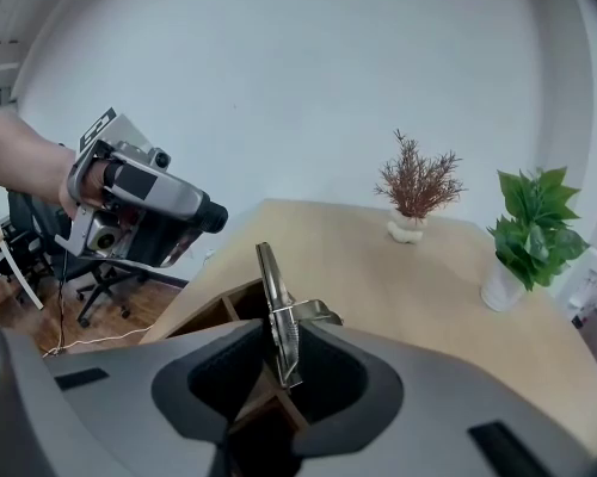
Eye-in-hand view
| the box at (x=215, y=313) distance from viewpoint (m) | 0.151 |
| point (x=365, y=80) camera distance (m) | 0.497 |
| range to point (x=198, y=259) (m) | 1.017 |
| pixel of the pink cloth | no pink cloth in this image |
